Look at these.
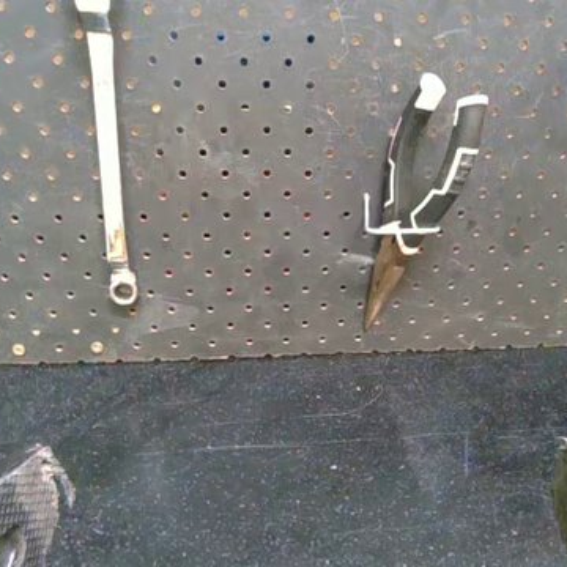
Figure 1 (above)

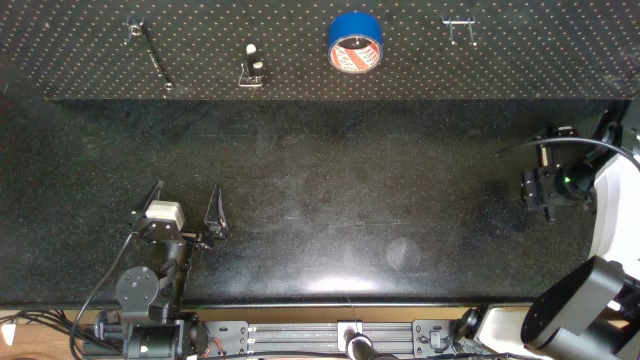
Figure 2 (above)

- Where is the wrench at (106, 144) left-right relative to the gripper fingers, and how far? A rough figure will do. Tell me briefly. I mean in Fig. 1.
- Maybe 12 cm left.
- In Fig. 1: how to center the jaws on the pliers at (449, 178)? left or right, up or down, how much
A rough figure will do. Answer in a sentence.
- Adjust 7 cm right and 0 cm up.
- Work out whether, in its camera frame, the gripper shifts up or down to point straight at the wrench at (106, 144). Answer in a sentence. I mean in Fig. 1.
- The answer is up.
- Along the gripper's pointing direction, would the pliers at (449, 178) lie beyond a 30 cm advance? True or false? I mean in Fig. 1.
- False
